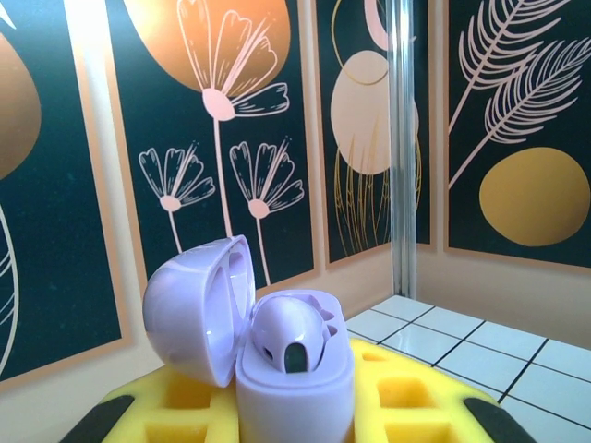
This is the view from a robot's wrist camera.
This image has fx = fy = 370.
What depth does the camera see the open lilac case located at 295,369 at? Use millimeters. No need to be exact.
60 mm
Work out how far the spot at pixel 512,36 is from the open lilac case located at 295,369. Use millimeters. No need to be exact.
774 mm
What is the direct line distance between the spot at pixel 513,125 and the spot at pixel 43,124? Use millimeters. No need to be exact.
726 mm
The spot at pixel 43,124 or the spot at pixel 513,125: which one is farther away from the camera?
the spot at pixel 513,125
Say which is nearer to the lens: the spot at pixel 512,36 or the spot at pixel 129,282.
the spot at pixel 129,282
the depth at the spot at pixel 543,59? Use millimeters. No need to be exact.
606 mm
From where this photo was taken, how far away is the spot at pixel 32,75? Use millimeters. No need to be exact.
387 mm
